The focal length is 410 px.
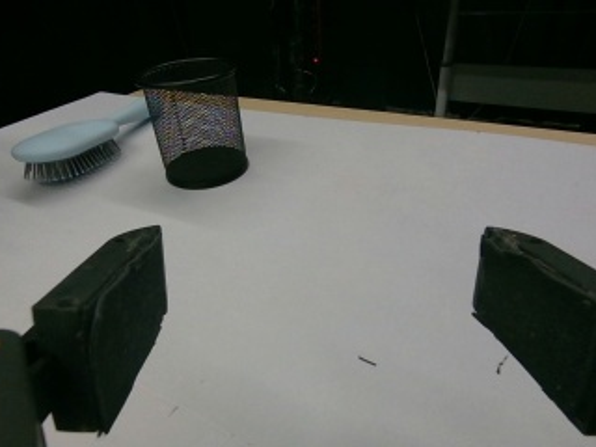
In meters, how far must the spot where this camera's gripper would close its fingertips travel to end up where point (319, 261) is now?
0.169

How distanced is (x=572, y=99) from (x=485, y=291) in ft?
5.668

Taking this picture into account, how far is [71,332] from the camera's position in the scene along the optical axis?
0.060 m

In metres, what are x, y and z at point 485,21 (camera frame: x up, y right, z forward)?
(0.770, 0.711, 1.554)

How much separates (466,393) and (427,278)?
3.16 inches

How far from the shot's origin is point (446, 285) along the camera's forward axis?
25.3 cm

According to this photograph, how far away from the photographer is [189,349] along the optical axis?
0.226 metres

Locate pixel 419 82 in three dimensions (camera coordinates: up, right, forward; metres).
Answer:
(0.615, 0.532, 1.783)

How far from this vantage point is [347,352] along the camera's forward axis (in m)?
0.217

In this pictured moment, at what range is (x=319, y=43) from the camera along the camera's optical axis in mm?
1893

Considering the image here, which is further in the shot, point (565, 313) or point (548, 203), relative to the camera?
point (548, 203)

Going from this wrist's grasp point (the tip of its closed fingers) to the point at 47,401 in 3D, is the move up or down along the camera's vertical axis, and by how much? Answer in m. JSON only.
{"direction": "down", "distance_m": 0.022}

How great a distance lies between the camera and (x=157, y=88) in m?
0.322

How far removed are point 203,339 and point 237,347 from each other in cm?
2.1

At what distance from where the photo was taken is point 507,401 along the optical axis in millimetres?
189

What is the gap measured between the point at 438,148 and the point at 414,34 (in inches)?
58.53

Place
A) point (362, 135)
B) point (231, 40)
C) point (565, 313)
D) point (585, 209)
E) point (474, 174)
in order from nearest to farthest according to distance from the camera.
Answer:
point (565, 313) < point (585, 209) < point (474, 174) < point (362, 135) < point (231, 40)

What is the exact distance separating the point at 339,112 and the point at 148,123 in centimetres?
26.2

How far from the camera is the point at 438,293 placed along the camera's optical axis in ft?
0.812

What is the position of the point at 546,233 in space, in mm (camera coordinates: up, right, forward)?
(-7, 174, 288)

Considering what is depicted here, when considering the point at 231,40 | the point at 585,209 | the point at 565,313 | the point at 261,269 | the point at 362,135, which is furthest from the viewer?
the point at 231,40

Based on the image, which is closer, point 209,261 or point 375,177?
point 209,261

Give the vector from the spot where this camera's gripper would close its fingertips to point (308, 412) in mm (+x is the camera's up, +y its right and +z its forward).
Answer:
(-83, 0, 78)

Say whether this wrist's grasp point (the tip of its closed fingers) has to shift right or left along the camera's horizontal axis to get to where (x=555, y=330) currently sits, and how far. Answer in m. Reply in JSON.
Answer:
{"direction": "right", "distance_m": 0.041}

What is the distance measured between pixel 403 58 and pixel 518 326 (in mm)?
1855

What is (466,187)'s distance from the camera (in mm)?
346

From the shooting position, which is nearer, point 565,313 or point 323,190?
point 565,313
